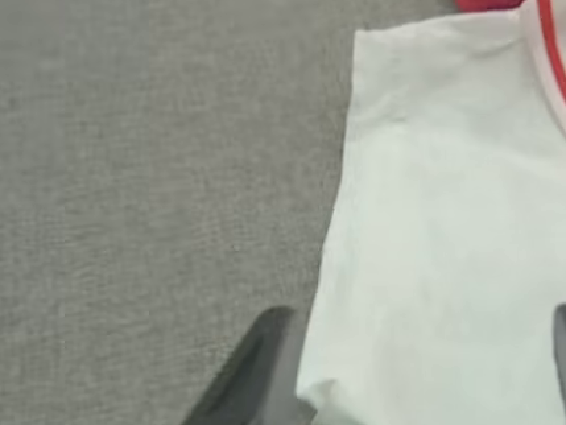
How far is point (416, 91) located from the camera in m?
0.19

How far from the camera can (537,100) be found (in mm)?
182

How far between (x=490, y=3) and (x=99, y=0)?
142 mm

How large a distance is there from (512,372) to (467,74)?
0.09m

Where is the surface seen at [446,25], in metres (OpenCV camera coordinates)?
(0.046, -0.052, 0.180)

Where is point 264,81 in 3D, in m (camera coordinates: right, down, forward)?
(-0.005, -0.042, 0.218)

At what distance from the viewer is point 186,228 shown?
0.606 feet

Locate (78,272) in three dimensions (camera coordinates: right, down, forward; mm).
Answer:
(-53, 16, 181)

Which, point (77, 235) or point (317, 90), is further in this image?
point (317, 90)

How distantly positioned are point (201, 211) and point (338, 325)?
56mm

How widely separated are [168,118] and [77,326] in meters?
0.07

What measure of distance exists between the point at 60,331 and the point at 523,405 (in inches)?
4.54

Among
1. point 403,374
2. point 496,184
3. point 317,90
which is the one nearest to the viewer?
point 403,374

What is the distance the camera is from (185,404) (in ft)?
0.50

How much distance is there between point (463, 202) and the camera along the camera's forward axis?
6.73 inches

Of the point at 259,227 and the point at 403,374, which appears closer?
the point at 403,374

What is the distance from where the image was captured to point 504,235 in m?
0.16

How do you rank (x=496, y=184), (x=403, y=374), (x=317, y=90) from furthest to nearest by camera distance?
(x=317, y=90) → (x=496, y=184) → (x=403, y=374)

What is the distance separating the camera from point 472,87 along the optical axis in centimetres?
18.6

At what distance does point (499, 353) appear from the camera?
5.71 inches

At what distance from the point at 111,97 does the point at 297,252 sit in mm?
88

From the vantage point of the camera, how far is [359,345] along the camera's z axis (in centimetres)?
15.0
